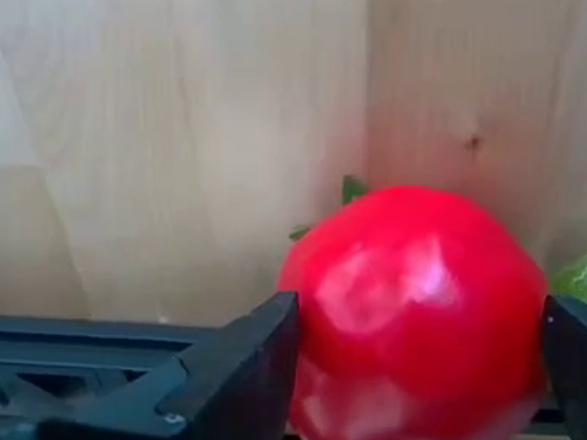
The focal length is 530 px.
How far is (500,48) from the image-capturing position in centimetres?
13.0

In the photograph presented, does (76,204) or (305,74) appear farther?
(76,204)

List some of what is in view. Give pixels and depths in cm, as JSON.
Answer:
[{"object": "round red tomato", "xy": [413, 330], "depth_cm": 9.9}]

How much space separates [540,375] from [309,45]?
0.314 ft

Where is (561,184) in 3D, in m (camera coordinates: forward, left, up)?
(0.147, -0.078, 0.010)

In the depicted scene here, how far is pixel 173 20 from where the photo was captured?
13.9 centimetres

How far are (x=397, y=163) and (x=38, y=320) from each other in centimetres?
13.5

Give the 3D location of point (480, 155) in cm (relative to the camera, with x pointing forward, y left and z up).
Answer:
(14.6, -5.3, 1.8)

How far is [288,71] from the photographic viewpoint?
0.142 meters

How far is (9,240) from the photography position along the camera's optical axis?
189 millimetres

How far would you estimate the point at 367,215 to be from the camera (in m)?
0.115

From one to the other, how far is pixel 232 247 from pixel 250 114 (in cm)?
4.7

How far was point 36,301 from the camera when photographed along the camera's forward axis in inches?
8.00

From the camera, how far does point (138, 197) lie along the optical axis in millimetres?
172

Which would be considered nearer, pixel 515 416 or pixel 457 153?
pixel 515 416

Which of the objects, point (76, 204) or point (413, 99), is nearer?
point (413, 99)

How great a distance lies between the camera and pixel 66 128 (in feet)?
0.530

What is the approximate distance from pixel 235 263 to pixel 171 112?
0.054m
